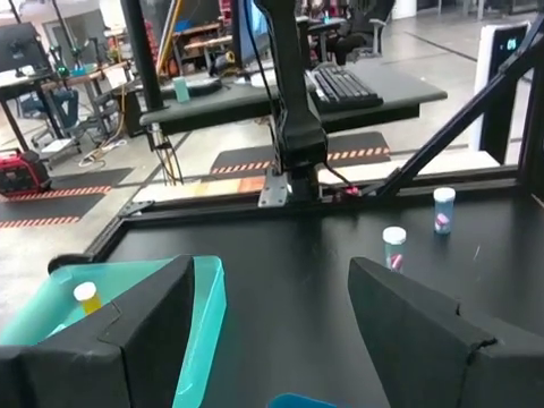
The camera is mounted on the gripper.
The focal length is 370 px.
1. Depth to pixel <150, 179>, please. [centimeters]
About 308.7 cm from the camera.
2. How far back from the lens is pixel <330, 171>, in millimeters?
Depth: 732 mm.
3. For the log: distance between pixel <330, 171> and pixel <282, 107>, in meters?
The distance is about 0.188 m.
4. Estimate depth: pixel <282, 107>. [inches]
That's 23.6 in.
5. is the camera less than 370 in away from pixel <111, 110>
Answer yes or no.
Yes
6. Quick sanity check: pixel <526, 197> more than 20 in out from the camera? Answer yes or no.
Yes
